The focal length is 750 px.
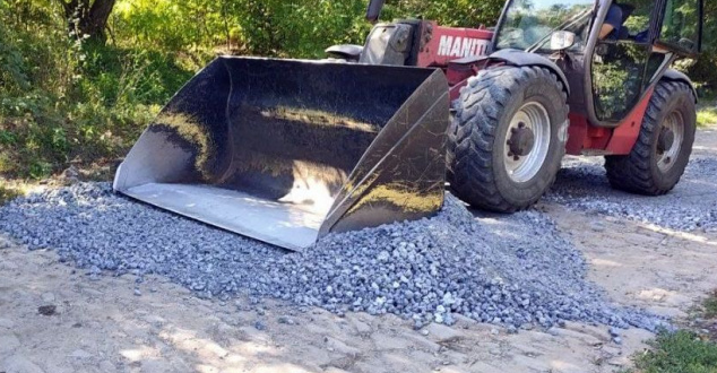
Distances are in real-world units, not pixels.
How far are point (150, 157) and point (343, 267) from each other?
2.26 meters

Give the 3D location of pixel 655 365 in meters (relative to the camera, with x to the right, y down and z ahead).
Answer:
(1.31, 0.79, 3.33)

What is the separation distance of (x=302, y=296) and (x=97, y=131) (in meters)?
4.16

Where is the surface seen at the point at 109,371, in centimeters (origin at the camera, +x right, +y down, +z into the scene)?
(-98, 73, 292)

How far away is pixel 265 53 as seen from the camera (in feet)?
38.3

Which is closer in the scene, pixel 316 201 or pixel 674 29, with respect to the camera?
pixel 316 201

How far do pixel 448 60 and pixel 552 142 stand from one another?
117cm

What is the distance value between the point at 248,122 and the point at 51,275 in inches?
89.9

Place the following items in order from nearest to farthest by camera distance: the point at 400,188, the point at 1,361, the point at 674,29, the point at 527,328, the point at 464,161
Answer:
the point at 1,361 → the point at 527,328 → the point at 400,188 → the point at 464,161 → the point at 674,29

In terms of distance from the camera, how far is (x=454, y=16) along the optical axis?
41.1 ft

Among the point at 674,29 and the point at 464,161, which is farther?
the point at 674,29

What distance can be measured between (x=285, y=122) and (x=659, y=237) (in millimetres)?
2926

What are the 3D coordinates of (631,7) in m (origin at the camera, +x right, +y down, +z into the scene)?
(2.42, -1.59, 6.70)

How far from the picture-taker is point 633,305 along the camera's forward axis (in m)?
4.20

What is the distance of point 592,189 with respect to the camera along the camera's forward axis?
24.4ft

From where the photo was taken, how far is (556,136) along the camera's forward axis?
597 centimetres

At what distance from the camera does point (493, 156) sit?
213 inches

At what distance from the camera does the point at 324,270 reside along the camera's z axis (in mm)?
3967

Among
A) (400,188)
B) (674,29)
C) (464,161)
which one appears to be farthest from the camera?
(674,29)

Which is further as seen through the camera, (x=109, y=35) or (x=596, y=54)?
(x=109, y=35)

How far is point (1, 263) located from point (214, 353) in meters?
1.67

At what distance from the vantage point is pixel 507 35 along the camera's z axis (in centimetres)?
670

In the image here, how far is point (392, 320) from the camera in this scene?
3.65m
